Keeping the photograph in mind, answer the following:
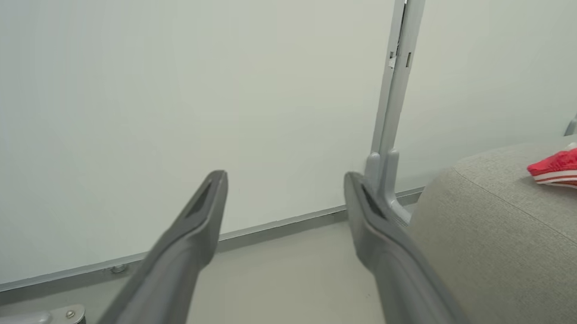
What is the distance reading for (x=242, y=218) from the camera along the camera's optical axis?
0.70 m

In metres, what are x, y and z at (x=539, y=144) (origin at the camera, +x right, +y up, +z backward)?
(0.490, 0.034, -0.574)

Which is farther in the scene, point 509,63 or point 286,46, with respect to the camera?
point 509,63

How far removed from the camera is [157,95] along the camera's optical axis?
0.50 m

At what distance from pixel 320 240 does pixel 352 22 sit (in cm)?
53.3

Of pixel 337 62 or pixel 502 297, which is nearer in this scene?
pixel 502 297

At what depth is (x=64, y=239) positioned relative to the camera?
54.2 centimetres

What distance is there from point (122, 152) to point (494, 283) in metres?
0.65

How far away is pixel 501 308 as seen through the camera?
1.399ft

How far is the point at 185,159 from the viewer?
0.57 meters

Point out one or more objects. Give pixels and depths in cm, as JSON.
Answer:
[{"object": "wall panels", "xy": [133, 79], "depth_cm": 47.6}]

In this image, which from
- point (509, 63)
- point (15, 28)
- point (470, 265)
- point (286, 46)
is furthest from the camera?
point (509, 63)

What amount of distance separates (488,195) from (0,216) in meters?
0.82

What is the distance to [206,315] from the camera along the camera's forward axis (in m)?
0.58

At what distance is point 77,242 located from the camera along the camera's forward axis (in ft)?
1.82

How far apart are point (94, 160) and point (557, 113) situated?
140.6 centimetres

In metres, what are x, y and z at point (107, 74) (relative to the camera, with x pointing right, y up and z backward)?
(-0.291, 0.142, -0.457)

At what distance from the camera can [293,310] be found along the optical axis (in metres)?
0.60
